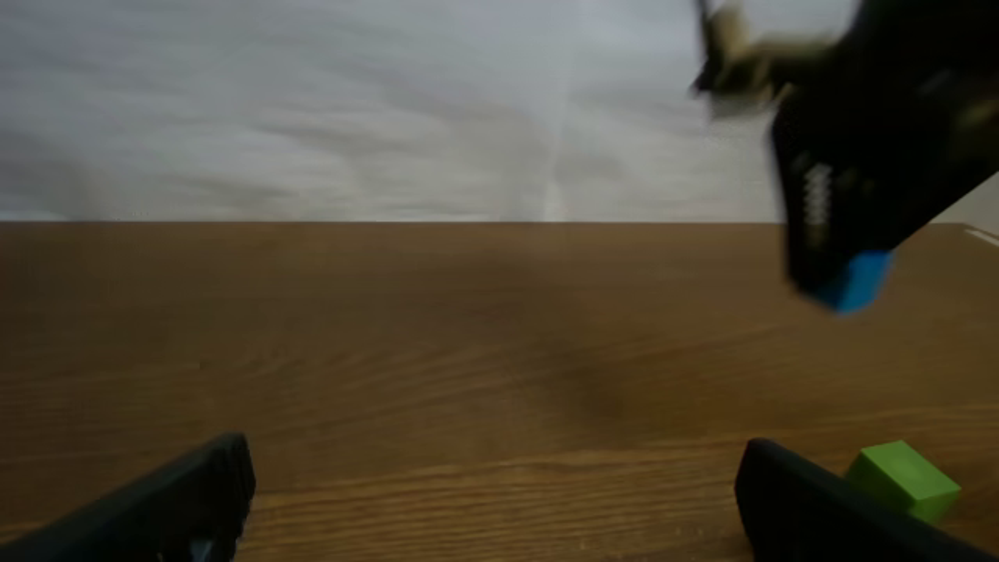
<question>For the hand to aim right at the green cube seen at 903,478, up or down according to its camera?</question>
<answer>down</answer>
<question>Identify whether the green cube seen at 903,478 is left or right of the gripper in the image.</question>
<answer>right</answer>
<question>Looking down the gripper's axis, how far ahead of the tips is the green cube seen at 903,478?</question>
<answer>4.0 in</answer>
